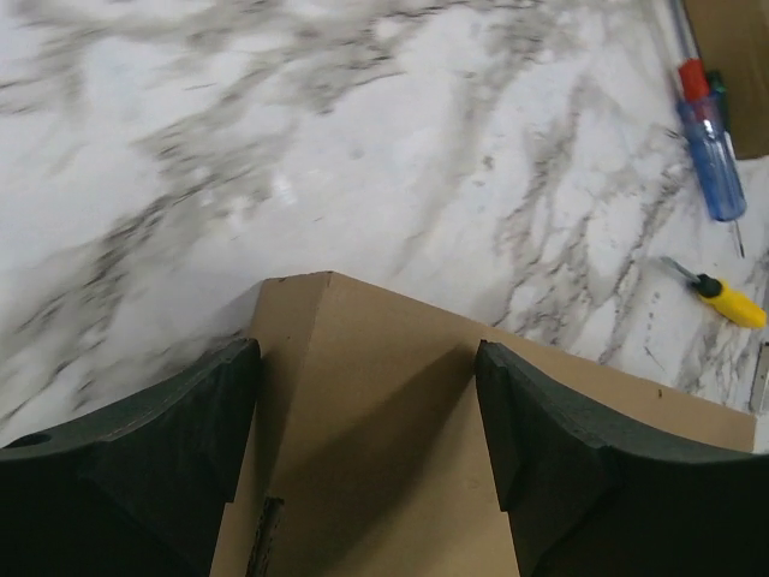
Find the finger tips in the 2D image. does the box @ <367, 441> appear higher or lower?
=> lower
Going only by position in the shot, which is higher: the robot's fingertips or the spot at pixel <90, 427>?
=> the robot's fingertips
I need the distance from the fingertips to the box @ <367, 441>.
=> 2.8 cm
